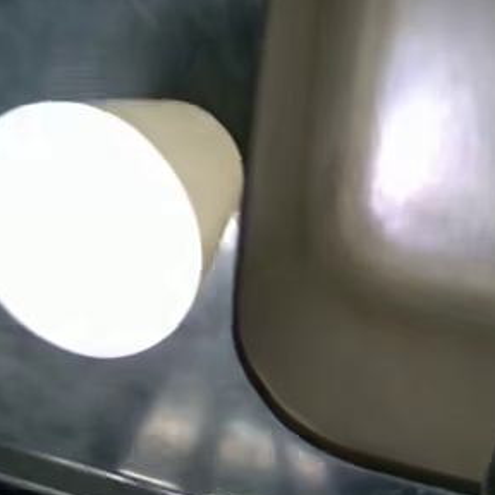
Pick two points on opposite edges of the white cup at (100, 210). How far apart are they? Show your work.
Physical size ≈ 6.8 cm
Edge pixels: (100, 102), (100, 356)
Apparent size = 356 - 102 = 254 px
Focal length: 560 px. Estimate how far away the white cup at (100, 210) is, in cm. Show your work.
Distance from the camera = focal length · physical size / apparent size = 560 · 6.8 / 254 = 15.0 cm
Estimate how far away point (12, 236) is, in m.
0.150
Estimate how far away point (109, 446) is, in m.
0.308
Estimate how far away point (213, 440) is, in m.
0.285
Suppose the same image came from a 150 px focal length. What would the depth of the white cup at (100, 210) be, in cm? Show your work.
Distance from the camera = focal length · physical size / apparent size = 150 · 6.8 / 254 = 4.0 cm
